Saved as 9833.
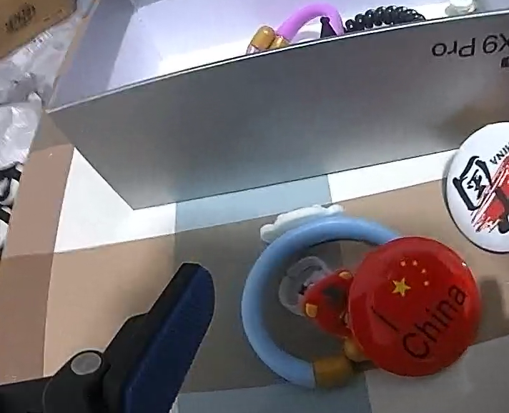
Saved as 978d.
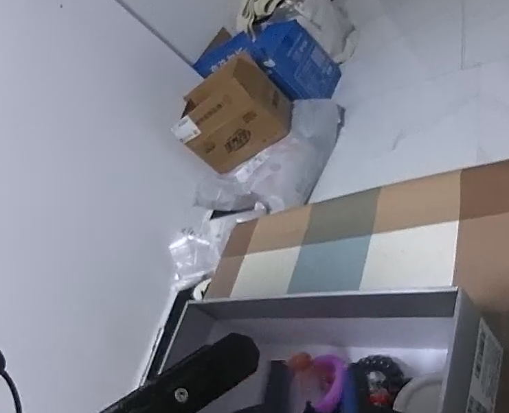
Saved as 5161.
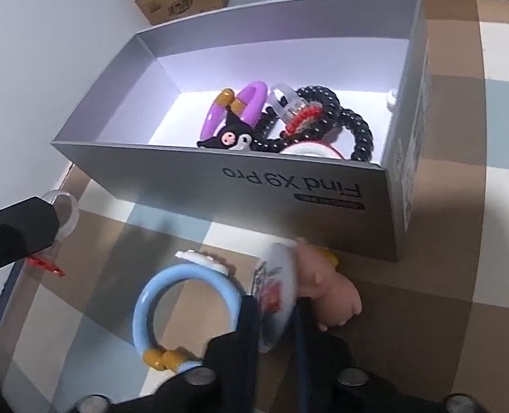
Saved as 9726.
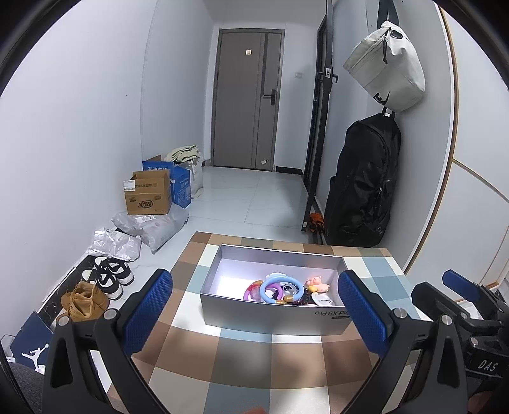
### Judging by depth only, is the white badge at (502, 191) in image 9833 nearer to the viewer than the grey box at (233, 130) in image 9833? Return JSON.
{"result": true}

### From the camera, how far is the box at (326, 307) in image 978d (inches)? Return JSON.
{"result_in": 7.7}

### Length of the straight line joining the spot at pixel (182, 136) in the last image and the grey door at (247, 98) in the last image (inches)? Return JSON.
{"result_in": 39.2}

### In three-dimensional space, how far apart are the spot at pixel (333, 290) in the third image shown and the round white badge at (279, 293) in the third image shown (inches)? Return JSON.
{"result_in": 0.8}

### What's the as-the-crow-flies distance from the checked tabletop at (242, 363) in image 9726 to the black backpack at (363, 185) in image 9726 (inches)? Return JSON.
{"result_in": 19.9}

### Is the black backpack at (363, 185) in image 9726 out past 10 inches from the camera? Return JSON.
{"result": true}

